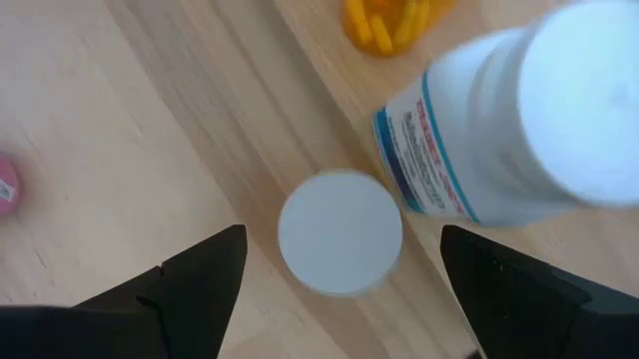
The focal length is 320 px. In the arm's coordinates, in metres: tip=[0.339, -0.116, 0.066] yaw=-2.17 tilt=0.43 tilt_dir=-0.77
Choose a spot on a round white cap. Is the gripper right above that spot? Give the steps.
Round white cap: pixel (340, 219)
Where the gripper would land: (346, 234)
Gap right in the image ≈ -0.002 m
Gap up in the image ≈ 0.006 m
Image right, in the arm's axes = (cos(yaw), sin(yaw)) = (cos(-2.17), sin(-2.17)) = (-0.564, -0.826)
Image up, in the arm's axes = (-sin(yaw), cos(yaw)) = (0.826, -0.564)
Move = gap right × image right + gap up × image up = -0.002 × (-0.564, -0.826) + 0.006 × (0.826, -0.564) = (0.006, -0.002) m
Goal = tip + move = (0.339, -0.116) + (0.006, -0.002) = (0.345, -0.118) m
Distance to move = √(0.006² + (-0.002)²) = 0.006 m
Lined up (within 0.02 m)? 0.006 < 0.02, so yes
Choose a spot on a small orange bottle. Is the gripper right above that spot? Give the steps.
Small orange bottle: pixel (386, 24)
Where the gripper would land: (346, 234)
Gap right in the image ≈ 0.019 m
Gap up in the image ≈ 0.086 m
Image right, in the arm's axes = (cos(yaw), sin(yaw)) = (cos(-2.17), sin(-2.17)) = (-0.564, -0.826)
Image up, in the arm's axes = (-sin(yaw), cos(yaw)) = (0.826, -0.564)
Move = gap right × image right + gap up × image up = 0.019 × (-0.564, -0.826) + 0.086 × (0.826, -0.564) = (0.060, -0.064) m
Goal = tip + move = (0.339, -0.116) + (0.060, -0.064) = (0.399, -0.180) m
Distance to move = √(0.060² + (-0.064)²) = 0.088 m
Lined up (within 0.02 m)? 0.088 ≥ 0.02, so no
